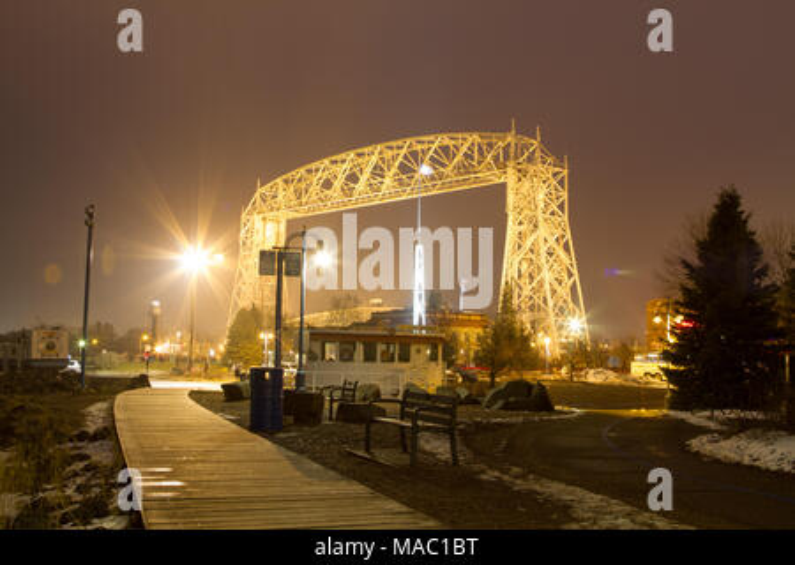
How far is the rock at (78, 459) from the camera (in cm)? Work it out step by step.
Edges: (67, 460), (89, 455)
Physical size ≈ 34.9 cm
Size in the image = √((89 - 67)² + (460 - 455)²) = 23 px
Focal length ≈ 730 px
Distance = focal length × physical size / size in the image = 730 × 34.9 / 23 = 1107.7 cm
